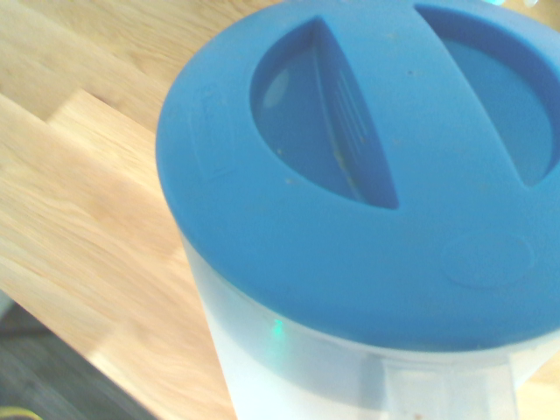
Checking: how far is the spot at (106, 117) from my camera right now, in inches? 20.8in
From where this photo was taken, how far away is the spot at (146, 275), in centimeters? 47.0cm
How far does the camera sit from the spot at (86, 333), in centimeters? 45.6cm
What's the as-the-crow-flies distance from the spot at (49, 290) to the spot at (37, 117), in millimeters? 179mm
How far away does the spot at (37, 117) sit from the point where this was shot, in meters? 0.534m
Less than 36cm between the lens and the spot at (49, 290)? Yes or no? no
